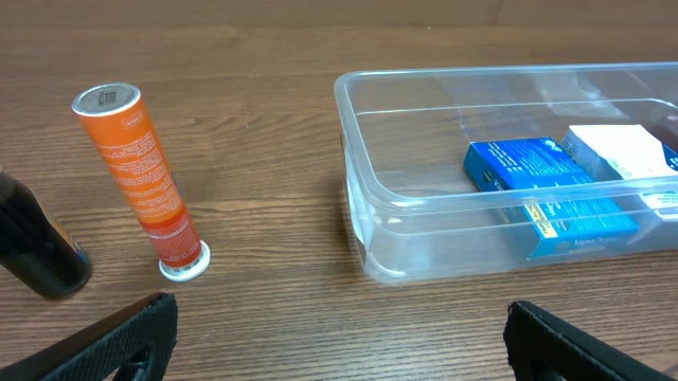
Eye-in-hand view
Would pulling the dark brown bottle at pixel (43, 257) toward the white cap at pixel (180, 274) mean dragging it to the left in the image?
no

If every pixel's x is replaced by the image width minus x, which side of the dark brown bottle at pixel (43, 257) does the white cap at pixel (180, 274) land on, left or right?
left

